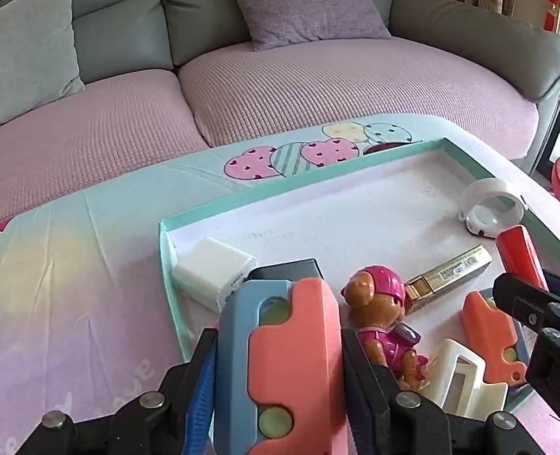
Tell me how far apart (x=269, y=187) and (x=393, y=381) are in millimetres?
206

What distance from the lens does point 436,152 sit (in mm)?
316

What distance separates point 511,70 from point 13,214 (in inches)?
41.88

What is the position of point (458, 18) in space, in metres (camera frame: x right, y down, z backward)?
(0.537, -0.644, -0.759)

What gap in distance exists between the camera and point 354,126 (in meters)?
0.399

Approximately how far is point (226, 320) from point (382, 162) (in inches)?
9.52

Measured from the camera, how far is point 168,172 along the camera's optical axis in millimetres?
350

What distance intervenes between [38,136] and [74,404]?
0.514 meters

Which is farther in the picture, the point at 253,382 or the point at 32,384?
the point at 32,384

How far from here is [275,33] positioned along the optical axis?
698 millimetres

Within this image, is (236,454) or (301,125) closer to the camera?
(236,454)

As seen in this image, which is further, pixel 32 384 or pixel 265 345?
pixel 32 384

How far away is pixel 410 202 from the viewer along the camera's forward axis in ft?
0.934

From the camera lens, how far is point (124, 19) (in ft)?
2.326

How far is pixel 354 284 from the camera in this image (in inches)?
7.18

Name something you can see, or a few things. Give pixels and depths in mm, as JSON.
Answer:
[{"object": "cartoon-print cloth", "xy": [21, 313], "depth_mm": 218}, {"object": "gold lighter", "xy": [448, 272], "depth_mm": 205}, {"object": "pink cover", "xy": [331, 80], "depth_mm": 524}, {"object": "white charger", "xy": [212, 272], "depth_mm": 208}, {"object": "teal-rimmed tray", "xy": [174, 297], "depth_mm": 205}]

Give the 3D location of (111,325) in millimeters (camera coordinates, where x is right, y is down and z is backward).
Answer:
(-124, 70, -215)

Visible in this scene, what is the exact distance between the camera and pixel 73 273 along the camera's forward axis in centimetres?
25.0
